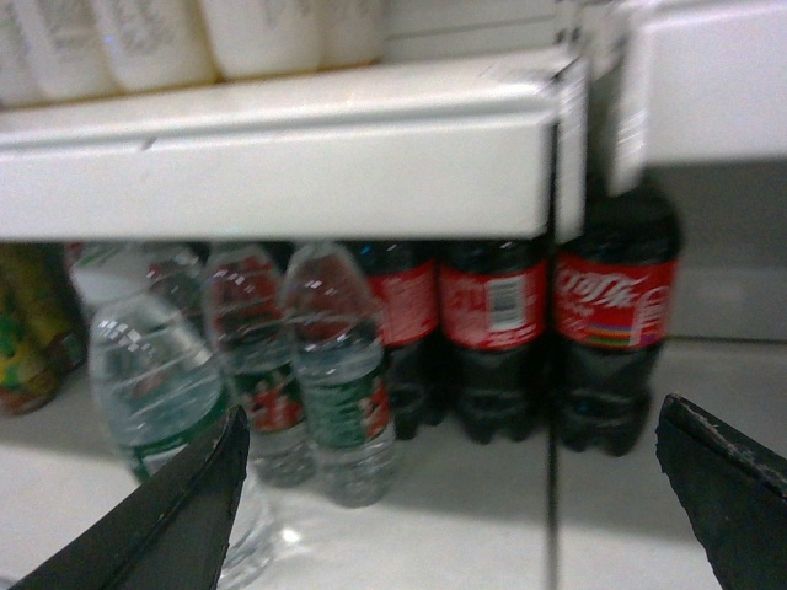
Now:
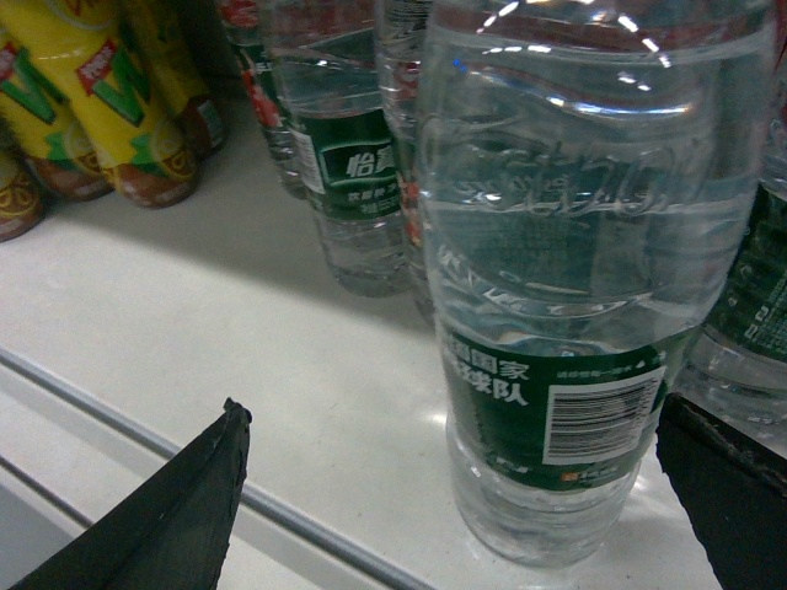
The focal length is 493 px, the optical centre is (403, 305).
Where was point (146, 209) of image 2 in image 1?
[12, 417]
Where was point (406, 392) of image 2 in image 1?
hidden
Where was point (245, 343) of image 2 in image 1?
[70, 499]
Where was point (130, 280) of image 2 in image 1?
out of view
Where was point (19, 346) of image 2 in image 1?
out of view
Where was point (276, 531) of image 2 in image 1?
out of view
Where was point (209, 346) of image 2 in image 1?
[43, 505]
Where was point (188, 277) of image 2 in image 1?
[36, 461]
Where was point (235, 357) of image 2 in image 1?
[61, 509]
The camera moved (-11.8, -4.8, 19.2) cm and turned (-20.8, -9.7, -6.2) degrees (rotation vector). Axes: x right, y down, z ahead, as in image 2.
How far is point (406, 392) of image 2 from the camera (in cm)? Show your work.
In image 1: hidden, so can't triangulate
Depth by eye ~ 24.2 cm
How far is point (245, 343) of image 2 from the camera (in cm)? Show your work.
In image 1: (70, 499)
Lens distortion: small
With the camera's turn undone = (70, 499) rotated by (20.8, 9.7, 6.2) degrees = (187, 276)
Parallax in y = 276 - 343 = -67 px
Pixels from centre = 276 - 305 = -29 px
Depth = (focal length * move down - pixels from centre * move ahead) / parallax = (493 * (-4.8) - (-29) * 19.2) / (-67) = (-2366.4 - (-556.8)) / (-67) = -1809.6 / (-67) = 27.0 cm
